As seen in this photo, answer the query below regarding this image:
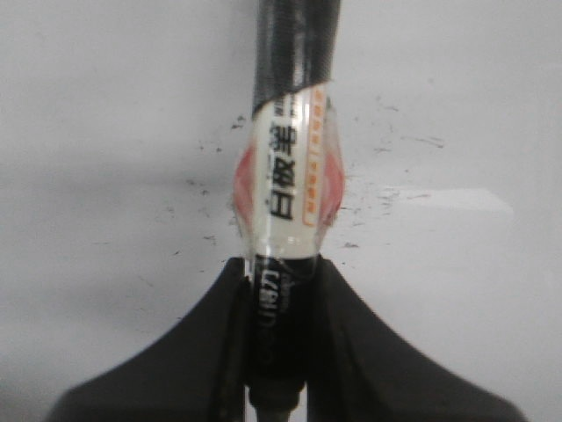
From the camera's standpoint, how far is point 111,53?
0.511 feet

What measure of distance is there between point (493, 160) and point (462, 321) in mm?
104

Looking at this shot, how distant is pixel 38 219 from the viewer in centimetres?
21.0

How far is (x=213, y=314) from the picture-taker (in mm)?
90

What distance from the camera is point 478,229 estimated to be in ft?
0.639

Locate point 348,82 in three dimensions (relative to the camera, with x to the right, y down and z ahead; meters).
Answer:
(0.024, -0.040, 0.156)

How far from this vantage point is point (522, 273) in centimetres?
20.9

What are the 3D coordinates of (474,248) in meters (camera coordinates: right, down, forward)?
(0.090, 0.026, 0.201)

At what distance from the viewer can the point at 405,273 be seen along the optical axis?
0.215 metres

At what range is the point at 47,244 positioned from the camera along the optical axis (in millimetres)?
221

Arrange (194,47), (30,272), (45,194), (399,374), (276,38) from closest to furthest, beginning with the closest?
(399,374) < (276,38) < (194,47) < (45,194) < (30,272)

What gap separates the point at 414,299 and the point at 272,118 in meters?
0.162

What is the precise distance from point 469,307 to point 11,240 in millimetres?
238

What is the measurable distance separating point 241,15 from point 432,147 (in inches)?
3.46

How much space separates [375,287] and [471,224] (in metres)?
0.058

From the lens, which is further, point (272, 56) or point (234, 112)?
point (234, 112)

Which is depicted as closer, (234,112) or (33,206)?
(234,112)

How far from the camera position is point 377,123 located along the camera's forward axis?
0.166 meters

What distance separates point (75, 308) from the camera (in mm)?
252

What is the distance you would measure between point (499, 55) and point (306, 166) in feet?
0.300

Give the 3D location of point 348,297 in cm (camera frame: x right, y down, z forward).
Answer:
(1.5, 2.5, 10.0)

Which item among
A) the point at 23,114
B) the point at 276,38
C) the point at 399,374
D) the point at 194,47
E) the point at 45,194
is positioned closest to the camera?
the point at 399,374

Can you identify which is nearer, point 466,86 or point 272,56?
point 272,56
